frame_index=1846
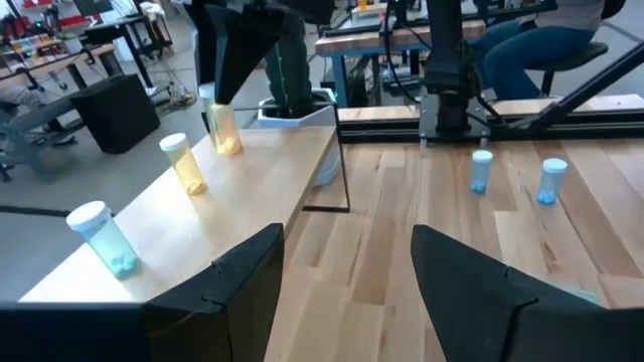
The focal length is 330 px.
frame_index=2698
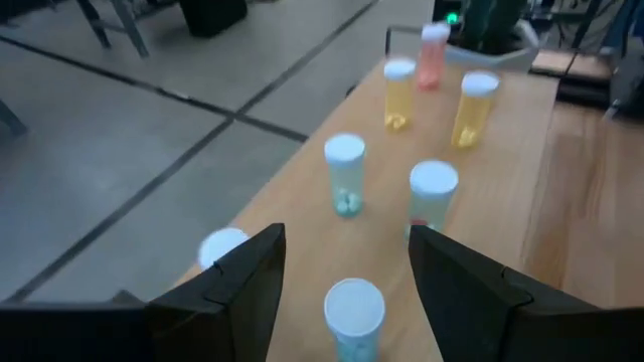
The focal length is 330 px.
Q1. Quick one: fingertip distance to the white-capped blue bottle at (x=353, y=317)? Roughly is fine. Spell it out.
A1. Six centimetres.

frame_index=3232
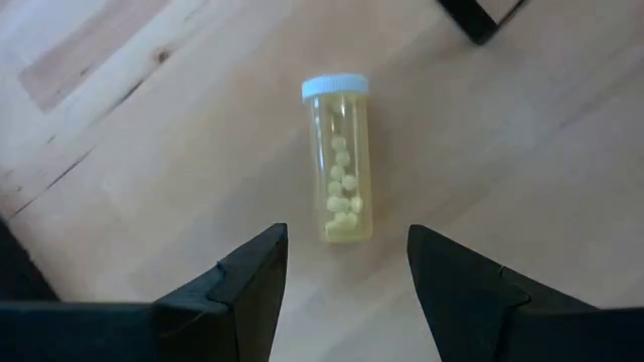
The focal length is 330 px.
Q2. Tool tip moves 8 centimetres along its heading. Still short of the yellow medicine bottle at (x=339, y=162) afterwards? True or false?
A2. False.

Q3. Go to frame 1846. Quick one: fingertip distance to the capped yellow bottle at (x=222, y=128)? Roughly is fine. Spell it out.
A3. Thirty-three centimetres.

